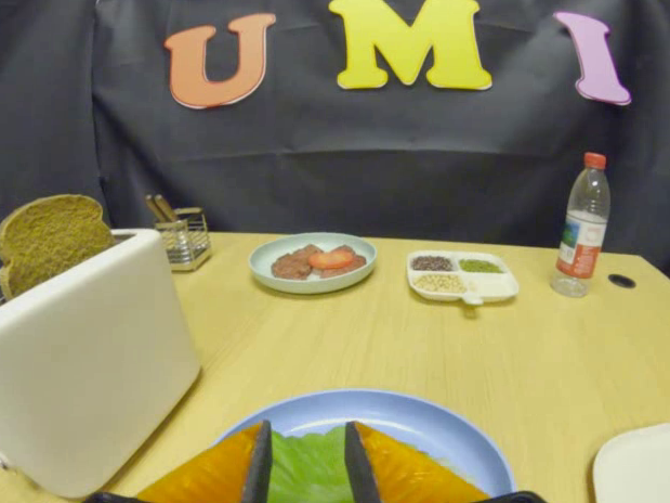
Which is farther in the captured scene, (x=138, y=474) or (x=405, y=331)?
(x=405, y=331)

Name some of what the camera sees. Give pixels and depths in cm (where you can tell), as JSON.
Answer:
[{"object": "round green plate", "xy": [268, 272]}, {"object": "divided white dish", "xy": [500, 288], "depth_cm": 45.4}]

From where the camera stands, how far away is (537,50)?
0.584 metres

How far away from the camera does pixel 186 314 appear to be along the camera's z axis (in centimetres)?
45.6

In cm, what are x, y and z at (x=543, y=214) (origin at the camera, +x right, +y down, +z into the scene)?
(50.7, -11.2, 73.4)

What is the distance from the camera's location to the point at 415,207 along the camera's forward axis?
796 mm

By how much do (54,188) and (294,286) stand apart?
2.632 feet

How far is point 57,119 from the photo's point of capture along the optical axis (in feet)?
2.221

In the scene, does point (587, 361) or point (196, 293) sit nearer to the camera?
point (587, 361)

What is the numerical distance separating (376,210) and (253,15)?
0.692 meters

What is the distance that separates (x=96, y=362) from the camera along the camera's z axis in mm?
181

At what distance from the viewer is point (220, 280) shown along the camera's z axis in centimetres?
57.4

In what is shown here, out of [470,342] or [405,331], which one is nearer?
[470,342]

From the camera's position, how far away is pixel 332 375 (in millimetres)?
319

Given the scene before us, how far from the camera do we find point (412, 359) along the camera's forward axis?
336 millimetres

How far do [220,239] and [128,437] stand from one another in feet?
2.202

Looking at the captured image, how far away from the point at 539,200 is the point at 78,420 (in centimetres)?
91.4

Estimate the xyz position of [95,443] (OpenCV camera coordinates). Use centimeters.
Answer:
(-16.8, 15.3, 16.3)
